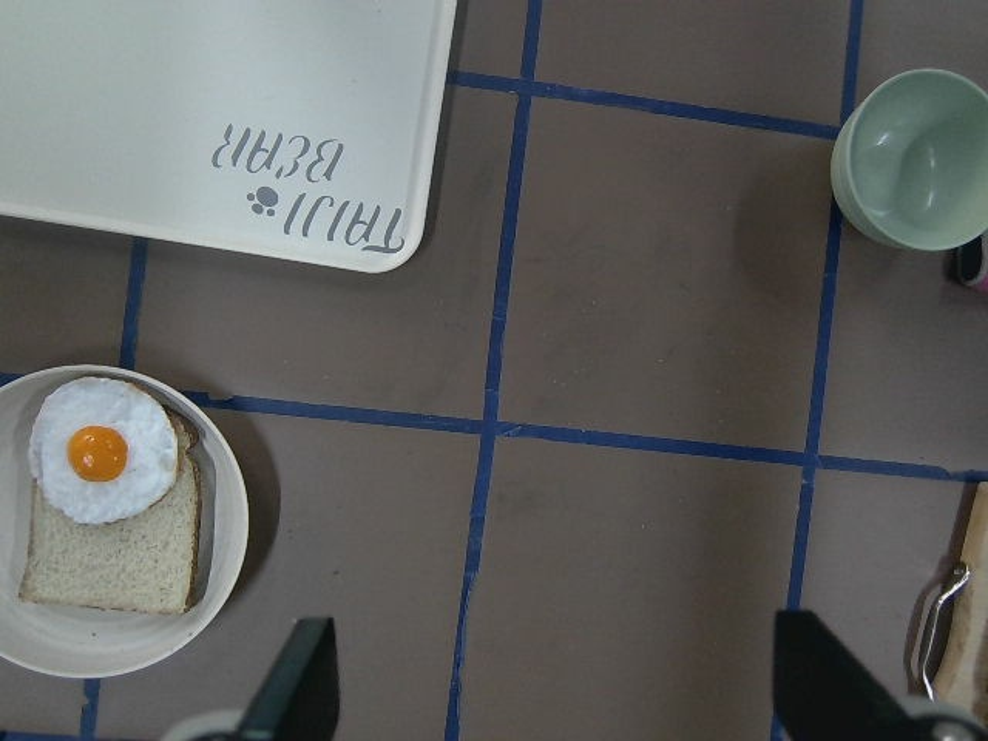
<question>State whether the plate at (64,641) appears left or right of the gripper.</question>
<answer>Left</answer>
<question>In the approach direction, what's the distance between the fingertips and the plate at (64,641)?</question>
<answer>291 millimeters</answer>
